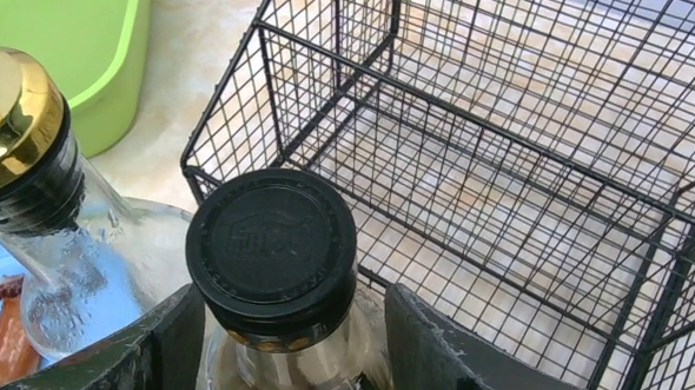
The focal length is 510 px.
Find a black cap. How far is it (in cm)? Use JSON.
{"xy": [271, 238], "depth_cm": 9.5}
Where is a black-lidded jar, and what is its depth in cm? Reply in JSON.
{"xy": [298, 369], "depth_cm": 11.9}
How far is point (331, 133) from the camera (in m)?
0.418
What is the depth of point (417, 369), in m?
0.107
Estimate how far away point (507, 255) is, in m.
0.355
